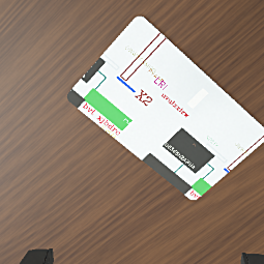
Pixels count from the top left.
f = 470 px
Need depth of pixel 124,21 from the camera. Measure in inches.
8.1
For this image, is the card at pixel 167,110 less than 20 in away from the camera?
yep
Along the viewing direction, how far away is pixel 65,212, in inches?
10.0
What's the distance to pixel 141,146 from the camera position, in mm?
232
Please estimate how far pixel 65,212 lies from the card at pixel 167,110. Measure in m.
0.082
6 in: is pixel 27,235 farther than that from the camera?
yep
